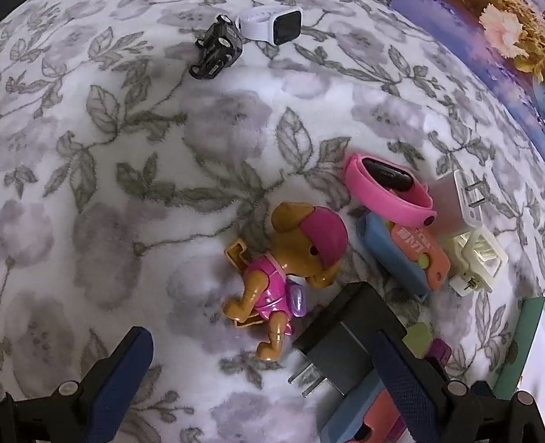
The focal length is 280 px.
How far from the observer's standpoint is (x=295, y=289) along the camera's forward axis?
5.22 inches

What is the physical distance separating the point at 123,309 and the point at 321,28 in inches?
11.90

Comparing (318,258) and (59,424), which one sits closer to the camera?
(59,424)

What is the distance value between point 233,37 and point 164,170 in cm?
11.2

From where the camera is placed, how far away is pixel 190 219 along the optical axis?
0.518 feet

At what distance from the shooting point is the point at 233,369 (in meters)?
0.139

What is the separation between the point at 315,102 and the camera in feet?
0.654

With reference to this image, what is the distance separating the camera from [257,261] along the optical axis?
13.7 cm

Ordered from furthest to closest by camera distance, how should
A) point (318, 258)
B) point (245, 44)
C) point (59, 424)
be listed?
point (245, 44)
point (318, 258)
point (59, 424)

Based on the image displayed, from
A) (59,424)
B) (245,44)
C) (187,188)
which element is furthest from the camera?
(245,44)

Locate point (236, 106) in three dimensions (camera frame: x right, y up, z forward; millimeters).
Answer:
(-24, 82, 186)

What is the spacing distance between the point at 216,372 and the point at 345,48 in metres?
0.292

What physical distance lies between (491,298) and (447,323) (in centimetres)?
6.7

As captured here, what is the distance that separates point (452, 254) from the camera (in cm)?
18.3

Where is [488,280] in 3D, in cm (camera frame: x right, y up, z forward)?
(16.5, -3.9, 16.3)

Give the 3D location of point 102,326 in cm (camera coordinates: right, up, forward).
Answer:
(-9.7, -5.8, 13.1)

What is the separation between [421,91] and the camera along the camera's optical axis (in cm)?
23.8

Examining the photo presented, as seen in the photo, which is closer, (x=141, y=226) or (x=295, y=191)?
(x=141, y=226)

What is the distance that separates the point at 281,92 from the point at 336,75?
0.203 feet

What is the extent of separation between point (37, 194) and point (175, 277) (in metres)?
0.119

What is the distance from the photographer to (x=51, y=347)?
11.8 cm

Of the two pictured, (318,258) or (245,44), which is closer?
(318,258)

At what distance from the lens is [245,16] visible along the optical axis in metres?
0.212
